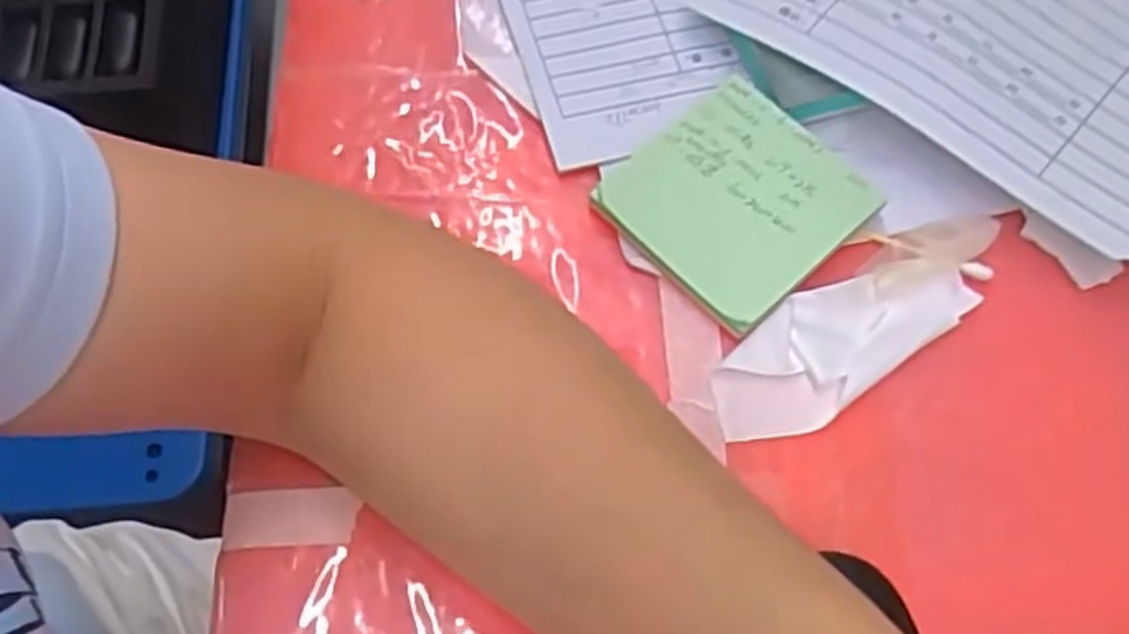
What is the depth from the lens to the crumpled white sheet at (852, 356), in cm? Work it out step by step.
Edge pixels: (729, 442), (957, 268)
Real size across the view ≈ 10.0 cm
Apparent size = √((957 − 729)² + (442 − 268)²) = 287 px
Focal length ≈ 1000 px
Distance = focal length × real size / apparent size = 1000 × 10.0 / 287 = 34.8 cm
